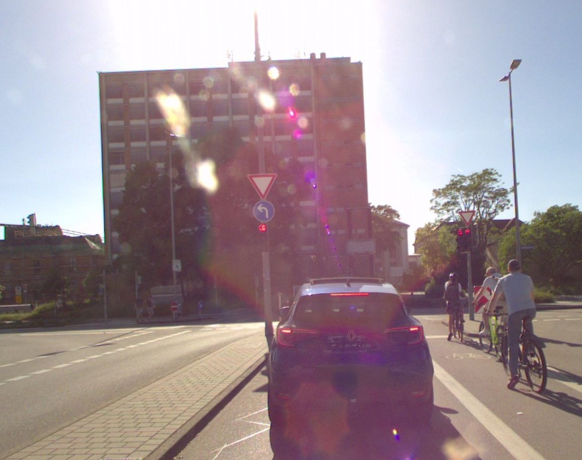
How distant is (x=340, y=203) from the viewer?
8028 cm

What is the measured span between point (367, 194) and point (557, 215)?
37881 mm

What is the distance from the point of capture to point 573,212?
40.3 m

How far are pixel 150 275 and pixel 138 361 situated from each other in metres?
39.7

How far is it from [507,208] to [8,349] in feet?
209

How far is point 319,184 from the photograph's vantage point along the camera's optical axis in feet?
266

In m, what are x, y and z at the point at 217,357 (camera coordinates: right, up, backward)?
(-1.41, -2.49, -9.67)

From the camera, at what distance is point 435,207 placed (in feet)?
220

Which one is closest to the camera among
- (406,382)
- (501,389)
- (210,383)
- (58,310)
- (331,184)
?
(406,382)

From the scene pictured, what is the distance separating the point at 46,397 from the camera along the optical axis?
7.32 metres

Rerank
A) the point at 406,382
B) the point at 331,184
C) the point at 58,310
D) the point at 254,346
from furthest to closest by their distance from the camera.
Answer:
the point at 331,184
the point at 58,310
the point at 254,346
the point at 406,382

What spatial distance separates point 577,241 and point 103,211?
70056 millimetres

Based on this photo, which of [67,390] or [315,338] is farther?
[67,390]

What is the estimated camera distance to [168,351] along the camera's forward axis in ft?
40.4

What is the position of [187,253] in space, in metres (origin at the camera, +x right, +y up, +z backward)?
(-10.03, -2.50, -50.03)

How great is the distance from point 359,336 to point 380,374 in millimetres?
443

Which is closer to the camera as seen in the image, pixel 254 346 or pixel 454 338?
pixel 254 346

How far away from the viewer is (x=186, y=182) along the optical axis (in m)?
55.5

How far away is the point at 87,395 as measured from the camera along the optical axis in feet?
24.0

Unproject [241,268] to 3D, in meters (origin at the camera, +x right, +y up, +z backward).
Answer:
(-4.96, -4.06, -51.41)

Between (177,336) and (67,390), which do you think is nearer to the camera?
(67,390)

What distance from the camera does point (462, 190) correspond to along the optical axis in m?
71.0

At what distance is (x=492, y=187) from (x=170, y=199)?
4451cm
